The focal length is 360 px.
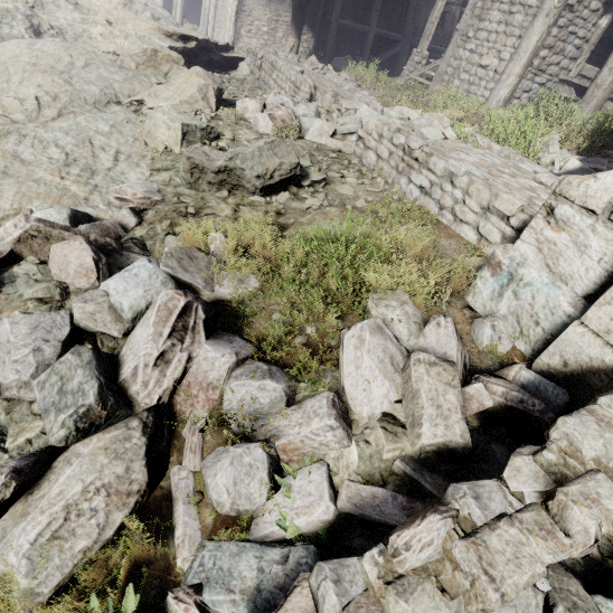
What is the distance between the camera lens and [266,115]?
560cm

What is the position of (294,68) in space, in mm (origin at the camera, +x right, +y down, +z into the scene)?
(-272, -5468, 7900)

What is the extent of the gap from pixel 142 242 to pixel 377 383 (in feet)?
8.63

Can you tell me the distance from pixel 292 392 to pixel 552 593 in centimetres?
137

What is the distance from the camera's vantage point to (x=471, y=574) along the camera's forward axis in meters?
1.02

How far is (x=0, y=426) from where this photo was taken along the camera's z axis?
6.59 ft

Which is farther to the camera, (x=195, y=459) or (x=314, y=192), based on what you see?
(x=314, y=192)

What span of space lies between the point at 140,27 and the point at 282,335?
11.2 meters

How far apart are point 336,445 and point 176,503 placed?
2.67 ft

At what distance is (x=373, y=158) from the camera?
4778 mm

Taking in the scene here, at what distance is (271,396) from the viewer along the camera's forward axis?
2.04 m

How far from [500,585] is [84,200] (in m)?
4.13

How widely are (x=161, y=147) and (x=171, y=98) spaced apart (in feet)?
6.03

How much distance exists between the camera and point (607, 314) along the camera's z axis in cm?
192

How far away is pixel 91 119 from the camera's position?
489 cm

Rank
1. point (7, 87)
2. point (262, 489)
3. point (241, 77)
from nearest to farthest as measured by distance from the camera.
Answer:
point (262, 489) → point (7, 87) → point (241, 77)

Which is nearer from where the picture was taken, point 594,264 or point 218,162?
point 594,264

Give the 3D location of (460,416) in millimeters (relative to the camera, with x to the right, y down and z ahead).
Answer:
(750, 531, 1783)

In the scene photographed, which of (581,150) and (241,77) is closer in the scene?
(581,150)

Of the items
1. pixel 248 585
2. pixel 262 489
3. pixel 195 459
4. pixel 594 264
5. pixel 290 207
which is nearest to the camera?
pixel 248 585

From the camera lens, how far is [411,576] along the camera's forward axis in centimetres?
109

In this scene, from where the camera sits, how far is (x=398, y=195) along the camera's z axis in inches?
169

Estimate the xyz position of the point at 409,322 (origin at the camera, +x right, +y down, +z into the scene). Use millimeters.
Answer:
(715, 104, 2490)
